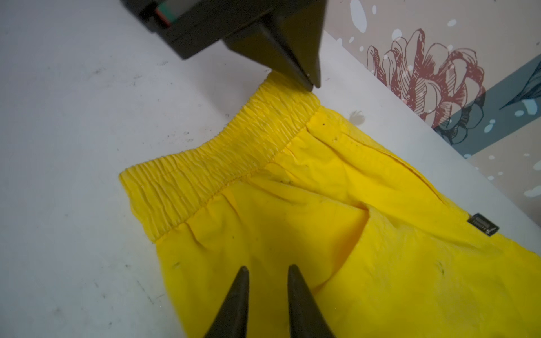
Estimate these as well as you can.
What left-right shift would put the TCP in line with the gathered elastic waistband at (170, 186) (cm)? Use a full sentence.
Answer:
Relative to the jaws, the side-to-side position of the gathered elastic waistband at (170, 186) is 7.3 cm left.
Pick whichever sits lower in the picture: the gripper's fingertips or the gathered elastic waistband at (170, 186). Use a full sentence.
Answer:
The gripper's fingertips are lower in the picture.
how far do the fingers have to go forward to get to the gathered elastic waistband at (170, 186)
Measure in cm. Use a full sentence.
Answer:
Along where the gripper points, the separation between its tips and the gathered elastic waistband at (170, 186) is 6.1 cm.
